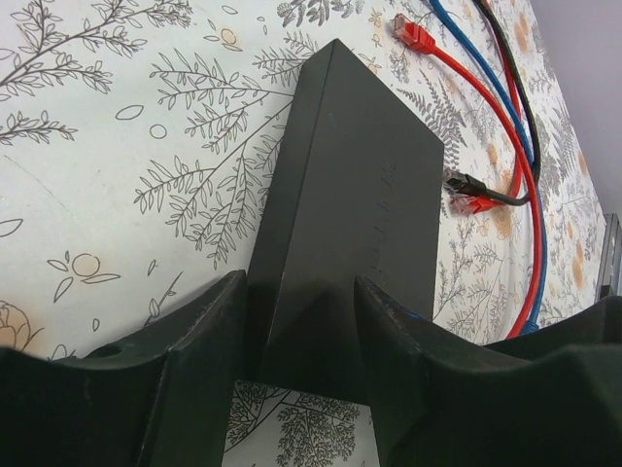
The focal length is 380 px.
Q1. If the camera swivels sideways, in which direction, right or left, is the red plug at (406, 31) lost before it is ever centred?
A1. left

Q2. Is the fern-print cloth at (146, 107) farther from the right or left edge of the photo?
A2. right

